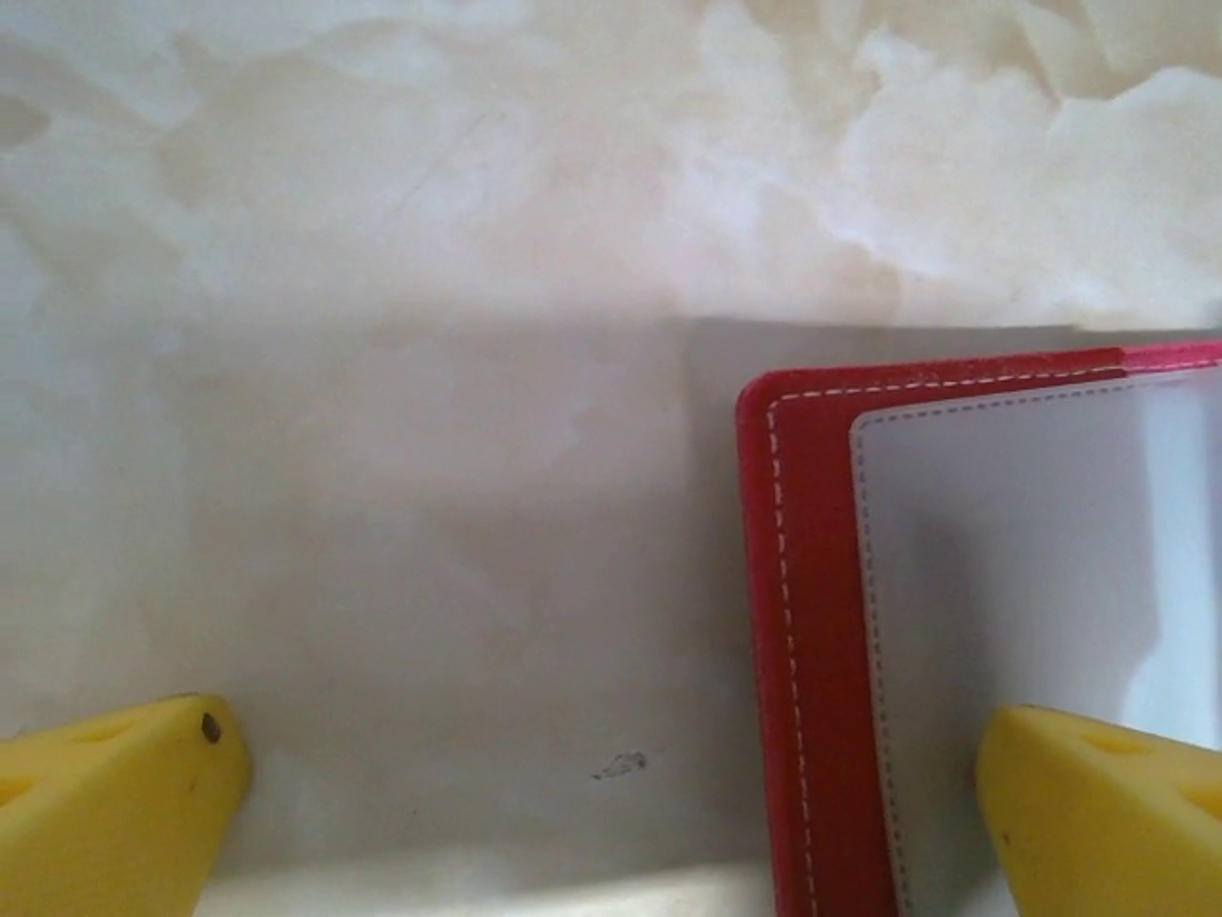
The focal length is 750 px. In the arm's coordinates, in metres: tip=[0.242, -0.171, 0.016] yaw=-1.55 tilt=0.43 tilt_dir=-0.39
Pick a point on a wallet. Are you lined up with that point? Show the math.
Wallet: pixel (982, 533)
Going straight down, the gripper lands at: (594, 716)
Gap right in the picture ≈ 0.051 m
Gap up in the picture ≈ 0.025 m
Picture right, in the arm's axes = (cos(yaw), sin(yaw)) = (cos(-1.55), sin(-1.55)) = (0.021, -1.000)
Picture up, in the arm's axes = (-sin(yaw), cos(yaw)) = (1.000, 0.021)
Move = gap right × picture right + gap up × picture up = 0.051 × (0.021, -1.000) + 0.025 × (1.000, 0.021) = (0.026, -0.050) m
New position = tip + move = (0.242, -0.171) + (0.026, -0.050) = (0.268, -0.221) m
Length of the move = √(0.026² + (-0.050)²) = 0.056 m
Lined up (within 0.02 m)? 0.056 ≥ 0.02, so no
